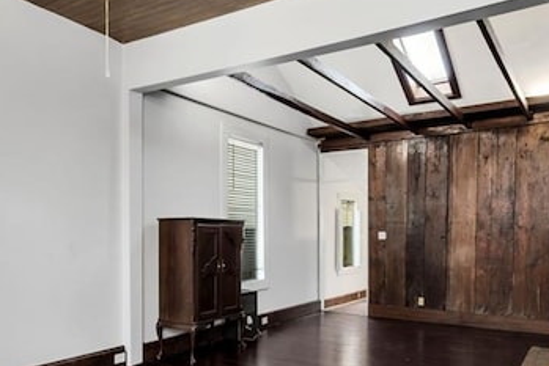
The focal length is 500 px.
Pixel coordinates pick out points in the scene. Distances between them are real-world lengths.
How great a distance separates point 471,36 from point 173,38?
11.6ft

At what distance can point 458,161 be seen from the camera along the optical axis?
297 inches

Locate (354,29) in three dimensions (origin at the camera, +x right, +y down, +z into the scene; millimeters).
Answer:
(532, -1051, 3556)

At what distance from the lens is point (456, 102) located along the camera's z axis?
7.04 meters

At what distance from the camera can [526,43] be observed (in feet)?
20.0

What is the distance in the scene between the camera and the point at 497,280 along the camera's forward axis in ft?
23.5

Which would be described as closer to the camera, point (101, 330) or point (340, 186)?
point (101, 330)

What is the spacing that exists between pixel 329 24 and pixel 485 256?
4917 millimetres

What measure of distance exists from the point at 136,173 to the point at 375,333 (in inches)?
151

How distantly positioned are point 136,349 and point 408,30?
3679mm

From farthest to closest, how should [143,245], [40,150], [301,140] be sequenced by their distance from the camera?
[301,140] → [143,245] → [40,150]

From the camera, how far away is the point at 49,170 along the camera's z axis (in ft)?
13.3

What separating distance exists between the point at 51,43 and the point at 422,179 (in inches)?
219

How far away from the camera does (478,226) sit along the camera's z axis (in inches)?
289

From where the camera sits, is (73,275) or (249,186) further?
(249,186)

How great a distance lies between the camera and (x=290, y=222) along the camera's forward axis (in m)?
7.66

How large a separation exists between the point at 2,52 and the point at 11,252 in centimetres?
158

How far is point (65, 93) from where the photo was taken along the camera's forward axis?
4244 millimetres

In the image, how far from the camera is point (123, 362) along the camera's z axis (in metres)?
4.56

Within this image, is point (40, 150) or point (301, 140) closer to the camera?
point (40, 150)

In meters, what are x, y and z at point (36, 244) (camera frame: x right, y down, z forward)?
(-1.96, 0.51, 3.89)

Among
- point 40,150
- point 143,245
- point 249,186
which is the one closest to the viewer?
point 40,150

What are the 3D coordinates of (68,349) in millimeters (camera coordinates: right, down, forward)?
(-1802, 1455, 4090)
